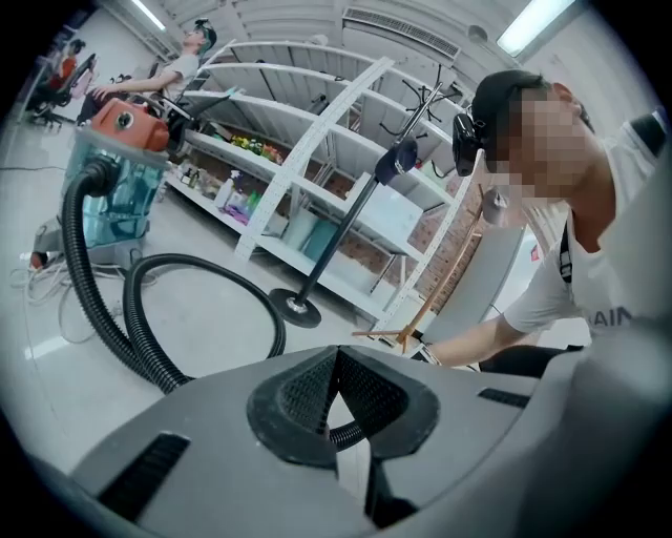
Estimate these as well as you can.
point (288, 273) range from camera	1.205 meters
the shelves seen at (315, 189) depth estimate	0.871 meters
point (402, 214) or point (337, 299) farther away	Point (337, 299)
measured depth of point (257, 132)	1.345 meters
